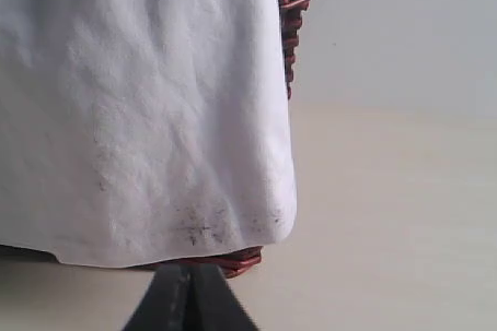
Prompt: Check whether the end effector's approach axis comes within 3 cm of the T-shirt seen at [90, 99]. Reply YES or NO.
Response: NO.

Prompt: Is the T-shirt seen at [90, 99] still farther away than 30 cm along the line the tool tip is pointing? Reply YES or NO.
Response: NO.

